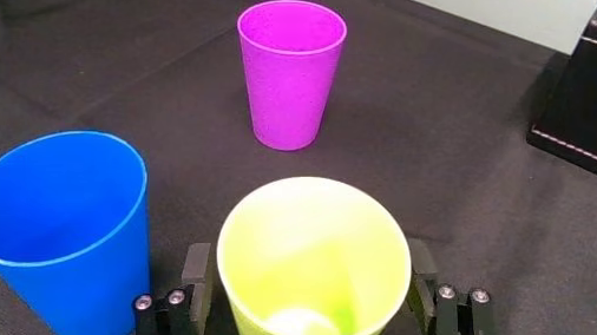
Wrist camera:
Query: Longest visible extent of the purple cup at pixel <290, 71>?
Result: 9.7 centimetres
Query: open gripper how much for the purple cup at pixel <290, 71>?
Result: 5.4 centimetres
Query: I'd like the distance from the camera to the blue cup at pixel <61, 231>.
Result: 21.7 centimetres
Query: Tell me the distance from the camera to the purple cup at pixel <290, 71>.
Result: 25.6 centimetres
